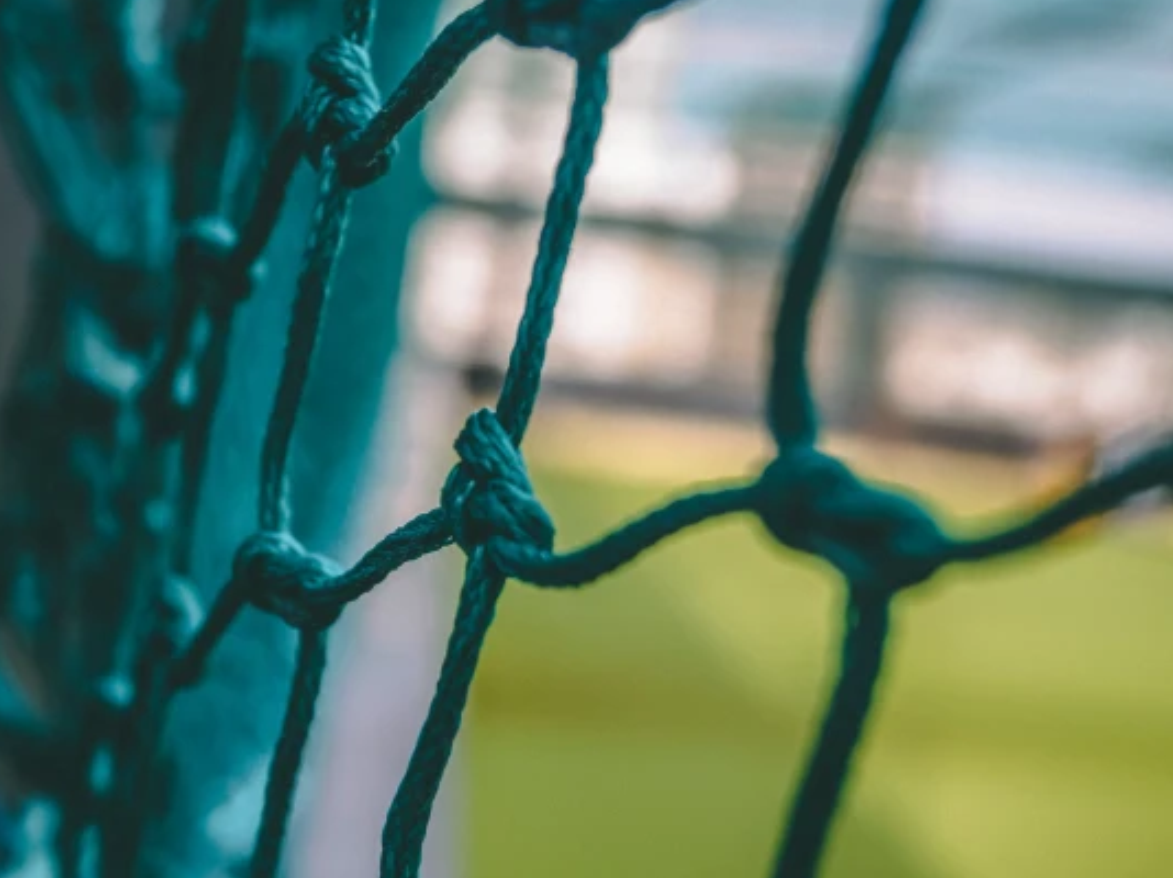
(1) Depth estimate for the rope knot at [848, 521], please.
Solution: 0.094m
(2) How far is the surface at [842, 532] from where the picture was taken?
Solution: 0.094m
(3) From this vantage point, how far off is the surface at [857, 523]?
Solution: 0.093m
